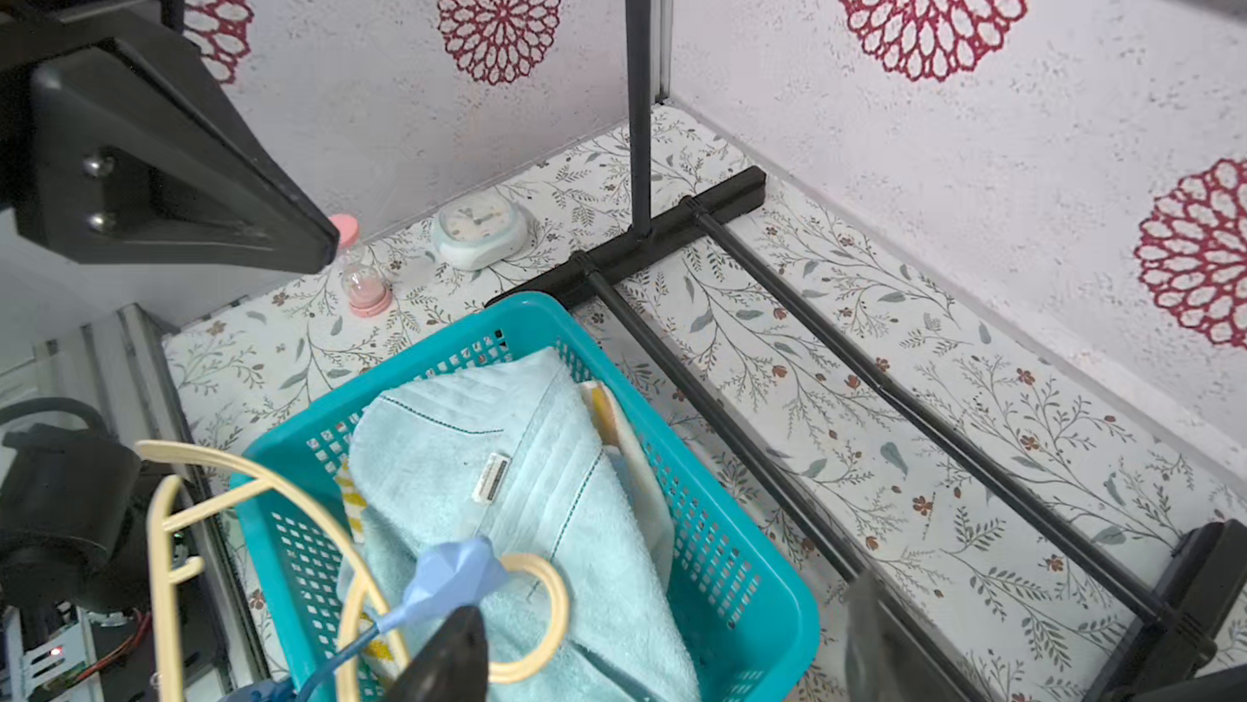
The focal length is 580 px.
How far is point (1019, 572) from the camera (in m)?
0.48
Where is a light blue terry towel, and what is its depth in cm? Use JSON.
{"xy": [435, 427], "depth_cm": 44.5}
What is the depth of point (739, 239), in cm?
72.8
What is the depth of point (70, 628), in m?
0.43
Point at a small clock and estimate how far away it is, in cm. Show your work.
Position in the image: (481, 228)
Edges: (436, 248), (524, 210)
Size in the image = sqrt((524 - 436)**2 + (248 - 210)**2) = 96 px
Real size ~ 10.9 cm
Distance = focal length * real size / size in the image = 580 * 10.9 / 96 = 65.9 cm
